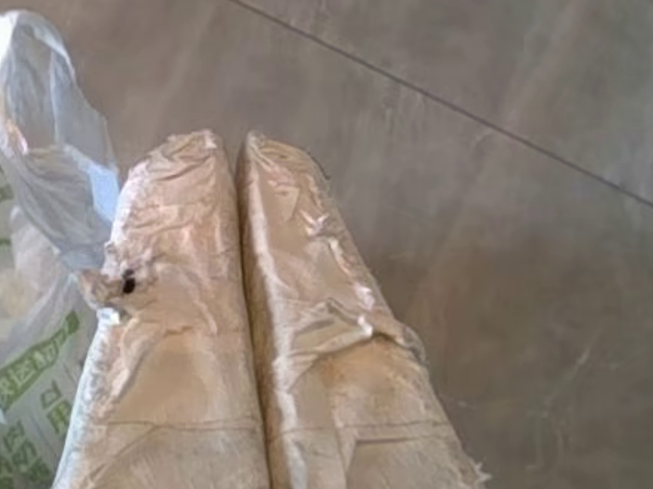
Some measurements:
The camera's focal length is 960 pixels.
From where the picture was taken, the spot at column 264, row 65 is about 842 millimeters away.
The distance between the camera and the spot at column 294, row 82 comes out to 839 millimeters.
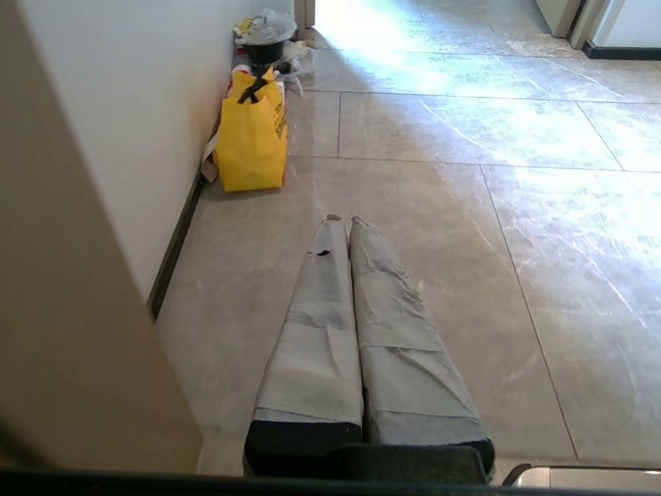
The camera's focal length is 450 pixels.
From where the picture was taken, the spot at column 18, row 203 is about 266 millimeters away.
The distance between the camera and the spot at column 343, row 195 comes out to 1210 millimeters.
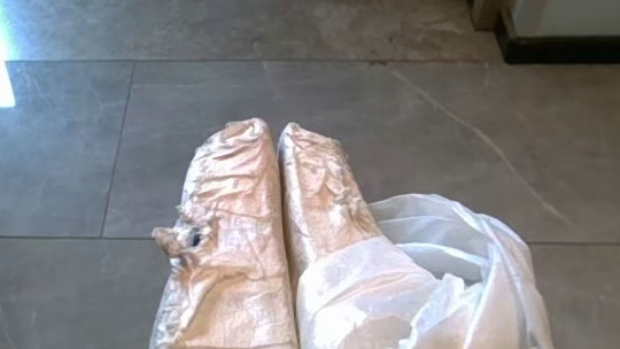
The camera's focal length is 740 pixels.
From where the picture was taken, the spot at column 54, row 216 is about 966 millimeters away.
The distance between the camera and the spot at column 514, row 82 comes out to 1218 millimeters.
